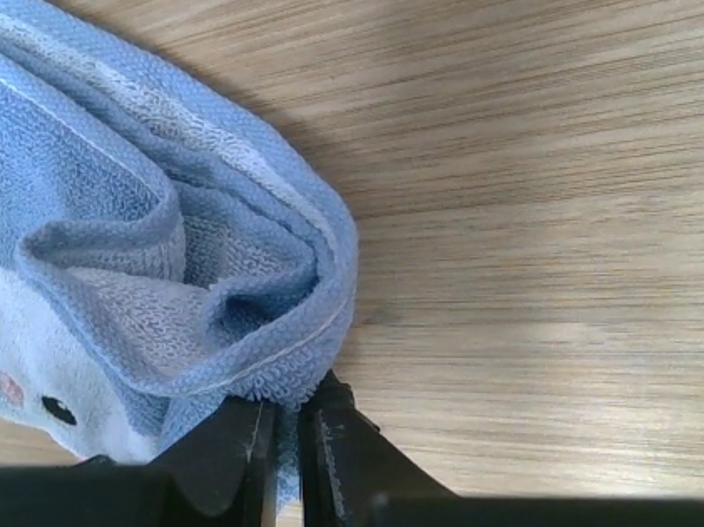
**Please find the distance between the blue towel seen at (7, 194) and the gripper's fingertips. Give it in cm.**
8.4 cm.

